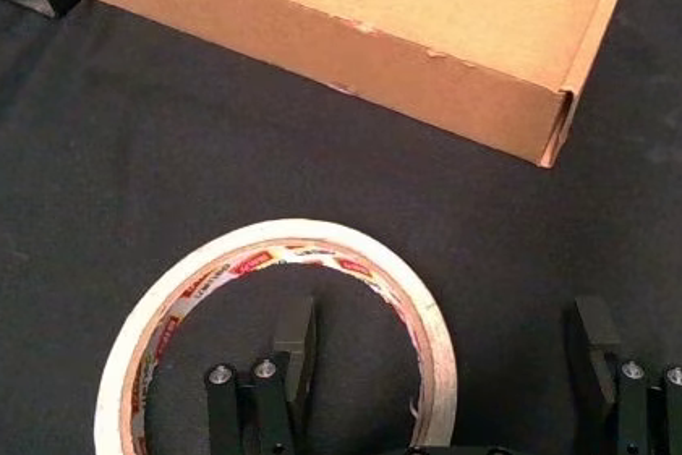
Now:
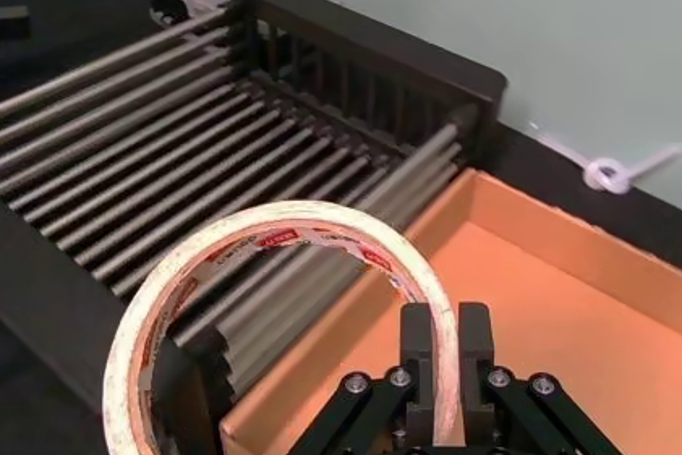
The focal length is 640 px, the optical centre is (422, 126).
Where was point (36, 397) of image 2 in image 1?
out of view
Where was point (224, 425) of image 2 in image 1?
out of view
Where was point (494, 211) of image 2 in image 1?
out of view
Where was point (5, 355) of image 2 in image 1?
out of view
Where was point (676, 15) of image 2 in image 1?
out of view
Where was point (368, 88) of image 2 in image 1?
out of view
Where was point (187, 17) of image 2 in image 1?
out of view
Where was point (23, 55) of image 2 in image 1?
out of view
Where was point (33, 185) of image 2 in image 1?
out of view
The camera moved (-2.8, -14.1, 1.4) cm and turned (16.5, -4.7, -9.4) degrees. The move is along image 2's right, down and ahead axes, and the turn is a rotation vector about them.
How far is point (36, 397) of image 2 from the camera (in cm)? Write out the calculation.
Match in image 1: out of view, so can't triangulate
Depth ≈ 28.8 cm
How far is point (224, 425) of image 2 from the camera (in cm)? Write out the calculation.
Match in image 1: out of view, so can't triangulate
Depth ≈ 24.5 cm
